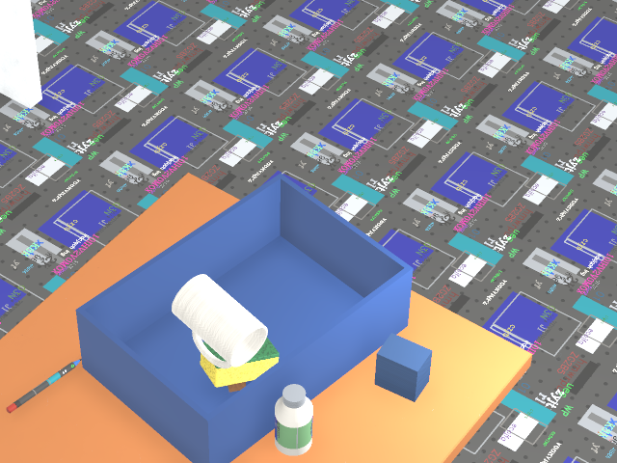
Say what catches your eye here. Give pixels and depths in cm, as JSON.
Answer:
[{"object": "pen", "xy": [41, 386], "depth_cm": 232.2}, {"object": "block", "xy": [403, 367], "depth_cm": 228.8}]

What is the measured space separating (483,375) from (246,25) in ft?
5.852

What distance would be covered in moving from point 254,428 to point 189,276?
277 mm

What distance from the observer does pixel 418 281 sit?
134.29 inches

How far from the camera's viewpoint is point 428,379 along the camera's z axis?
234.6 centimetres

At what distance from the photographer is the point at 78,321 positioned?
228.5 cm

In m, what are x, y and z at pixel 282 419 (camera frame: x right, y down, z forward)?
(-0.033, 0.243, 2.211)

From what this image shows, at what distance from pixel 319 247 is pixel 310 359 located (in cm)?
25.9

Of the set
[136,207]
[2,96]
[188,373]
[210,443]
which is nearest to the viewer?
[210,443]

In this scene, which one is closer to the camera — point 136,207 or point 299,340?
point 299,340

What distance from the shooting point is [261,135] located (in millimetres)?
3703

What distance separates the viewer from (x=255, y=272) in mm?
2485

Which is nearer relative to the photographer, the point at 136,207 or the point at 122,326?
the point at 122,326

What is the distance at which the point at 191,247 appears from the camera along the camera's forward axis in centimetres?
238.0

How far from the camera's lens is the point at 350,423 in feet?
7.538

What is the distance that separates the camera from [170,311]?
2428 mm

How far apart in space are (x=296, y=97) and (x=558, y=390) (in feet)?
3.158

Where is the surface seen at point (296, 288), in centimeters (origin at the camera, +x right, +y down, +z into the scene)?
(-1.7, 8.3, 246.4)
